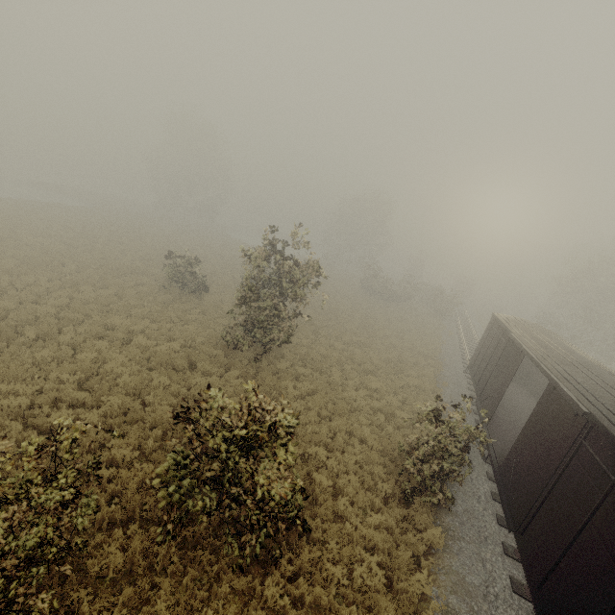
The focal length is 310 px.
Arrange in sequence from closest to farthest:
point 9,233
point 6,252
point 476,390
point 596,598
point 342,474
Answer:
point 596,598
point 342,474
point 476,390
point 6,252
point 9,233

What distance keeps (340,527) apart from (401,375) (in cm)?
1142

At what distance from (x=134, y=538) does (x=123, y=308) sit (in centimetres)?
1296

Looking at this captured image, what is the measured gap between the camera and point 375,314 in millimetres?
31109

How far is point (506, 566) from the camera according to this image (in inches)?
317

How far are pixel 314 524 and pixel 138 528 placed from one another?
14.0 ft

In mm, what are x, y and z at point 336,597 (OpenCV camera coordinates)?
(657, 6496, 6895)

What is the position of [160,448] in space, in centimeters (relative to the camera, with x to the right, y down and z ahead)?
(-442, 424, 927)

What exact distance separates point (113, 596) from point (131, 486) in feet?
6.55

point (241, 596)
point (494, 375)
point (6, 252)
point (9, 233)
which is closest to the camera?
point (241, 596)

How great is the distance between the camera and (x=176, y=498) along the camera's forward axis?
591 cm

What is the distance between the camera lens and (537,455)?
798cm

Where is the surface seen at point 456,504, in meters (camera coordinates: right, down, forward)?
(4.76, 6.30, 9.80)

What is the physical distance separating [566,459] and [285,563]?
658 centimetres

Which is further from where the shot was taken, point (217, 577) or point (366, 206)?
point (366, 206)

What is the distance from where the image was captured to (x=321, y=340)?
20328 mm

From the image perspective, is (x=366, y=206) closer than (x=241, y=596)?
No

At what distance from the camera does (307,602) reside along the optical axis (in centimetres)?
643

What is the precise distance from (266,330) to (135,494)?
308 inches

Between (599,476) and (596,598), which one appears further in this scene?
(599,476)

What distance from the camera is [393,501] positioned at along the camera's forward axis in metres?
9.92
